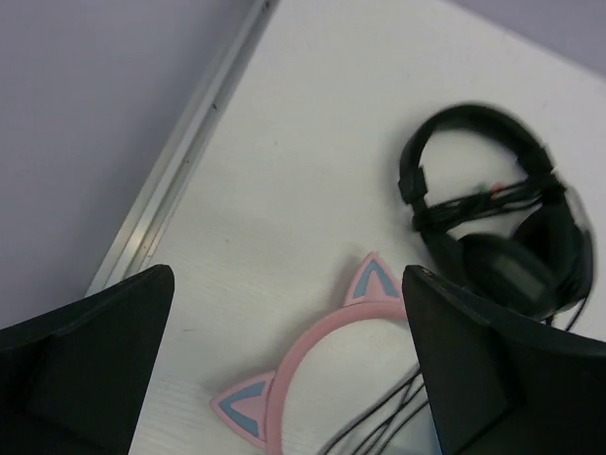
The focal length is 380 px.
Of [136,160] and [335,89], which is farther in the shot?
[335,89]

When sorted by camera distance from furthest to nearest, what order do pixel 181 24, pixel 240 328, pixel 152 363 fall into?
pixel 181 24, pixel 240 328, pixel 152 363

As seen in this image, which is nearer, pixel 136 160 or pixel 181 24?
pixel 136 160

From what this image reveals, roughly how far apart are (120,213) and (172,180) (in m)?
0.05

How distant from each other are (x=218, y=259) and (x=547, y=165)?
320 millimetres

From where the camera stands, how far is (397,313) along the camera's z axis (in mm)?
326

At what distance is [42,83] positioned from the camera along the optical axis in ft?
1.08

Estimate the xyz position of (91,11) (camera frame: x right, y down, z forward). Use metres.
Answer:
(-0.197, -0.202, 0.354)

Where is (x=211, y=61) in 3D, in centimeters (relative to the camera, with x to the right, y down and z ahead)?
(-8.9, -16.2, 37.3)

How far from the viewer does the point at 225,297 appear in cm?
31.5

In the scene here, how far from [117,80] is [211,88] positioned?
8.3 cm

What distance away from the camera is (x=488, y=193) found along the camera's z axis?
330 millimetres

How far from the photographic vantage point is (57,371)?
0.08 metres

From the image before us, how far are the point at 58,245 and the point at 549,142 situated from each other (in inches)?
19.25

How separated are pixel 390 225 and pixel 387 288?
61 mm

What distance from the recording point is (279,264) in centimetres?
33.0

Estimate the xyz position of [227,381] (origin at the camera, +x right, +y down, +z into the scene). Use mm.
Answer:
(-60, 122, 299)

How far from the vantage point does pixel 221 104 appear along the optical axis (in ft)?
1.20

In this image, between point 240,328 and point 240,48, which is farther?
point 240,48

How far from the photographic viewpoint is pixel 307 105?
37.3 cm

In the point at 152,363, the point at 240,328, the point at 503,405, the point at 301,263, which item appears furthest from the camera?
the point at 301,263

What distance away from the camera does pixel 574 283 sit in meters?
0.30

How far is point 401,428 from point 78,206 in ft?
1.05
